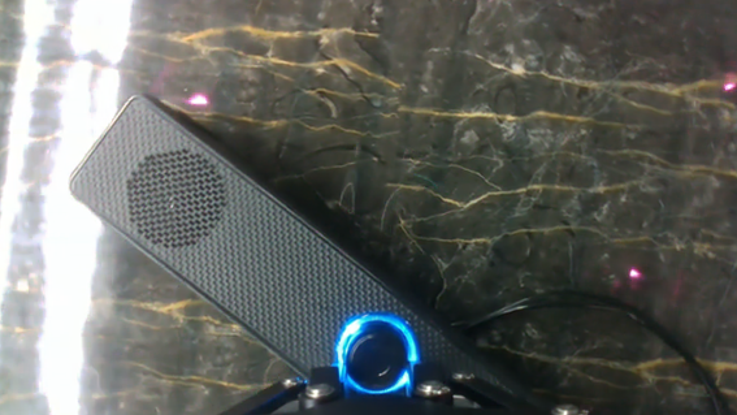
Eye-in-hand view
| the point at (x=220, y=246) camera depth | 264 mm |
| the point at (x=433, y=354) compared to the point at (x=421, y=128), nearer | The point at (x=433, y=354) |
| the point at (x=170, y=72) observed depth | 319 mm |
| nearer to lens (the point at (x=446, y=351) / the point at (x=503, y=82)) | The point at (x=446, y=351) |
